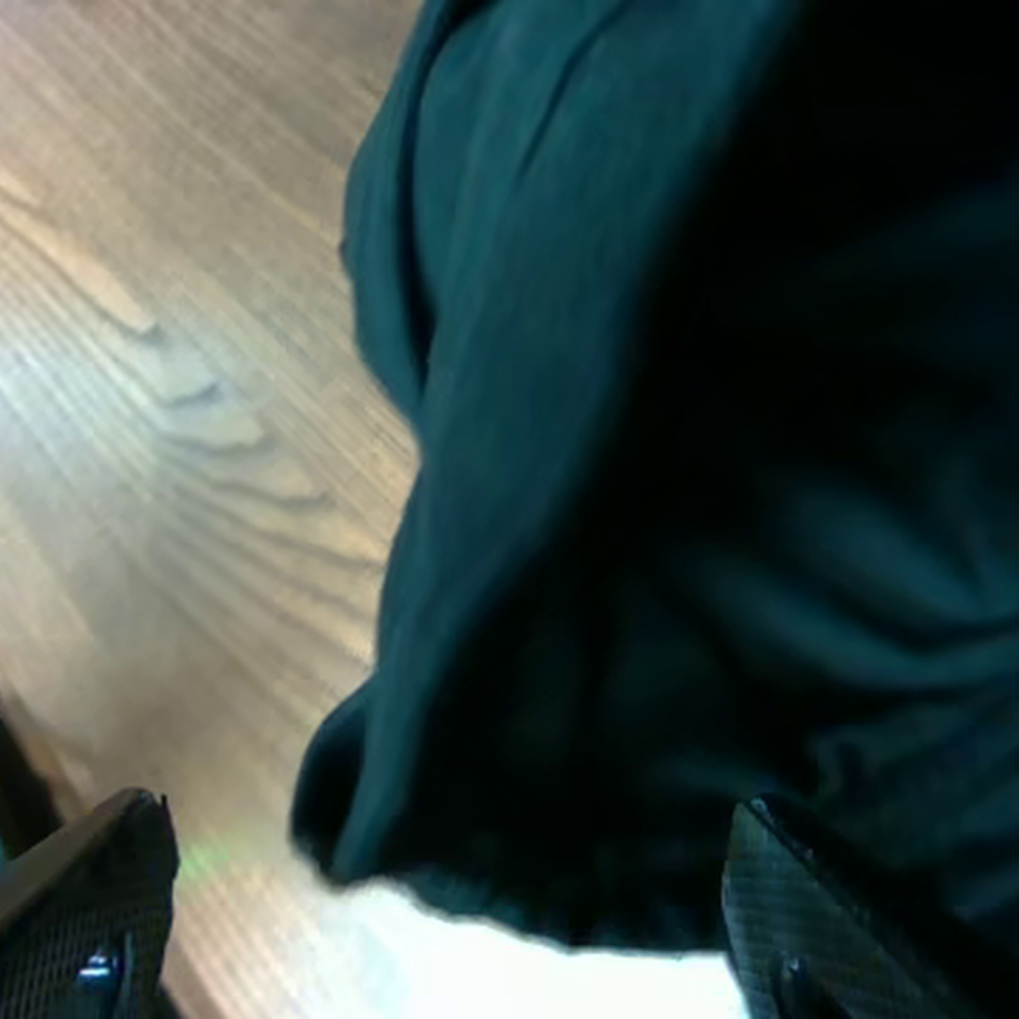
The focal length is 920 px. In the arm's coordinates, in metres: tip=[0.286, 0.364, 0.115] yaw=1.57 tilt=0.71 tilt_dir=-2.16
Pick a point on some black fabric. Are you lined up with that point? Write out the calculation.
Black fabric: pixel (861, 284)
Going straight down, the gripper lands at: (765, 656)
Error right in the image ≈ 0.015 m
Error up in the image ≈ 0.072 m
Image right, in the arm's axes = (cos(yaw), sin(yaw)) = (cos(1.57), sin(1.57)) = (0.001, 1.000)
Image up, in the arm's axes = (-sin(yaw), cos(yaw)) = (-1.000, 0.001)
Move = error right × image right + error up × image up = 0.015 × (0.001, 1.000) + 0.072 × (-1.000, 0.001) = (-0.072, 0.015) m
Target = tip + move = (0.286, 0.364) + (-0.072, 0.015) = (0.214, 0.379) m
Distance to move = √((-0.072)² + 0.015²) = 0.074 m
Lined up (within 0.02 m)? 0.074 ≥ 0.02, so no
